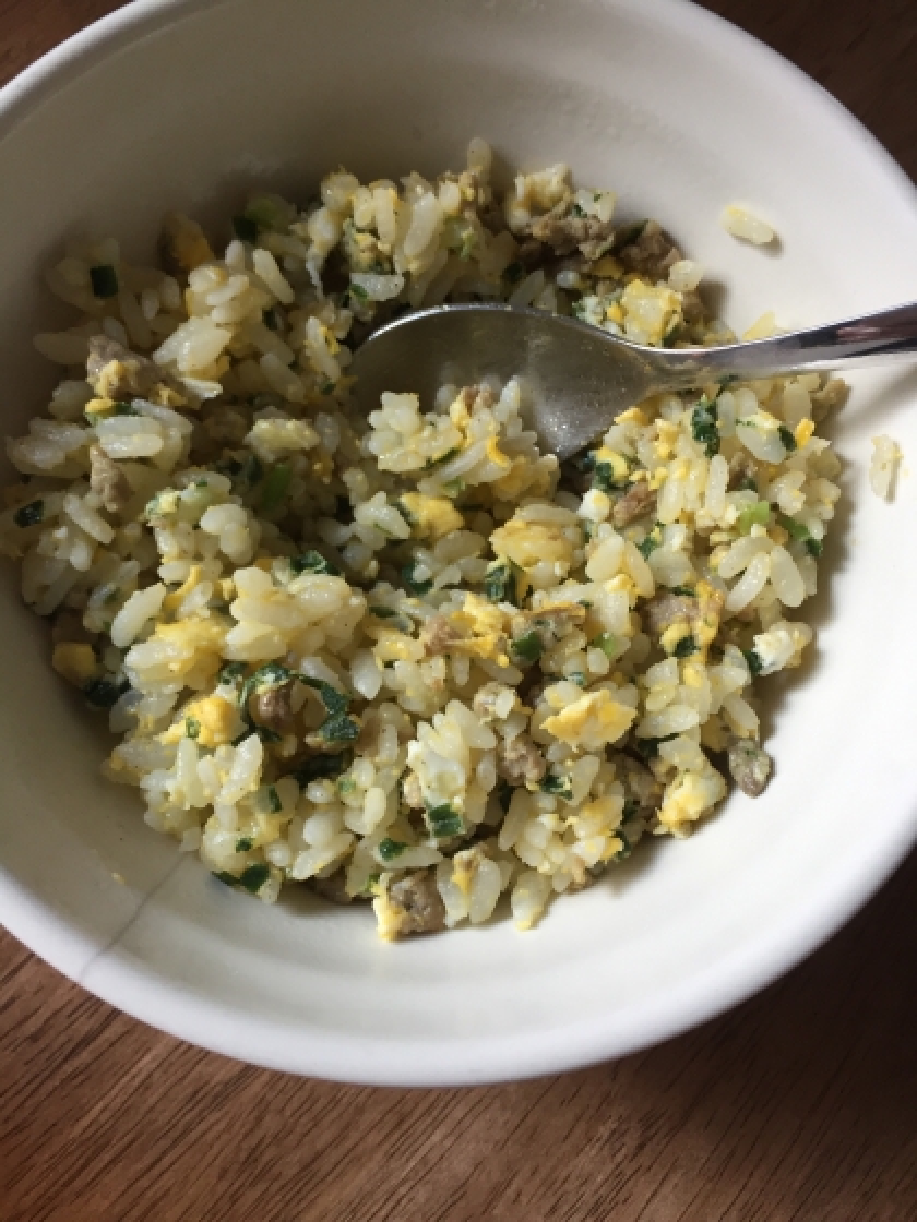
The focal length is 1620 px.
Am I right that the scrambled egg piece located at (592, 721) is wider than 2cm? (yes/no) no
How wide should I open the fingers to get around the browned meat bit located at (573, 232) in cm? The real width of the browned meat bit located at (573, 232) is roughly 0.7cm.
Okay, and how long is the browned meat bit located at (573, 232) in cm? In real life, the browned meat bit located at (573, 232) is about 1.4cm long.
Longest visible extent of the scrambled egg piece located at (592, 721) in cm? A ruler laid along the scrambled egg piece located at (592, 721) would read about 1.5cm.
